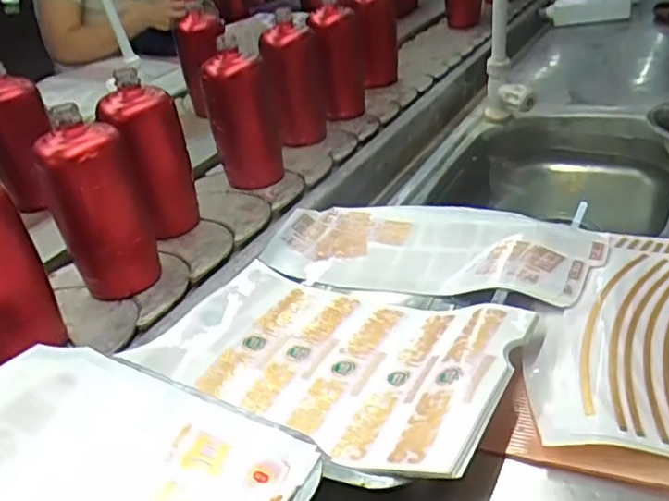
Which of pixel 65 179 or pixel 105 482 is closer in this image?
pixel 105 482

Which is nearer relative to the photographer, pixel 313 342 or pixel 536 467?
pixel 536 467

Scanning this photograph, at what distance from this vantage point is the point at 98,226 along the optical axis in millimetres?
633

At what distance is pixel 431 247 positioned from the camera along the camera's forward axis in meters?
0.67

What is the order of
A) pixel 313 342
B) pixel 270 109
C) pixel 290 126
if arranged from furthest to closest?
pixel 290 126, pixel 270 109, pixel 313 342

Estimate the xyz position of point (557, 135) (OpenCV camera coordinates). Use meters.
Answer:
(0.361, -0.187, 1.011)

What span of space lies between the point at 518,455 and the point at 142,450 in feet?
0.83

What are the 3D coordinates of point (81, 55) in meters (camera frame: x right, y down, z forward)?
(-0.572, -0.442, 1.480)

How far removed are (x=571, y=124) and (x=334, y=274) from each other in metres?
0.55

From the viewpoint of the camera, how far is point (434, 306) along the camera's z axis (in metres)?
0.59

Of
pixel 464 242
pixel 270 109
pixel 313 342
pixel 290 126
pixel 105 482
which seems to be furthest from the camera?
pixel 290 126

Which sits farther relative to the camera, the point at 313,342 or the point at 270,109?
the point at 270,109

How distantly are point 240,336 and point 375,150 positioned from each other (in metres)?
0.39

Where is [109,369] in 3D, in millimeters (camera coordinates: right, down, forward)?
(-172, 91, 499)

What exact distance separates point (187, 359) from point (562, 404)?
1.024 ft

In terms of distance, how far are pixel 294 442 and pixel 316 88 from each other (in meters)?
0.76

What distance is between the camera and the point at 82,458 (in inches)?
17.11

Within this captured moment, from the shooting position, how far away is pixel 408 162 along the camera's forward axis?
3.297 feet

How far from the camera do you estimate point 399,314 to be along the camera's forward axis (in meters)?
0.58

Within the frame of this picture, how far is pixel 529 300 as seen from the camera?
0.54 metres

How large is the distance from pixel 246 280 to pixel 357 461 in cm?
26.8

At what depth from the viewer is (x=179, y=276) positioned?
687mm

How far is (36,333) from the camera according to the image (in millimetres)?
585
